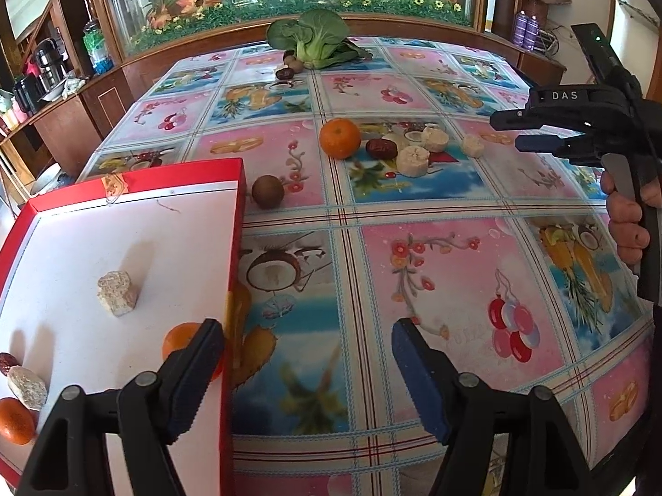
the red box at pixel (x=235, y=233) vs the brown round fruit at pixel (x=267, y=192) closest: red box
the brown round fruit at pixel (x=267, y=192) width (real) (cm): 2
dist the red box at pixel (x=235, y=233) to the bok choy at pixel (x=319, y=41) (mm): 344
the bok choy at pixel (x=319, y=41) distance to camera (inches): 13
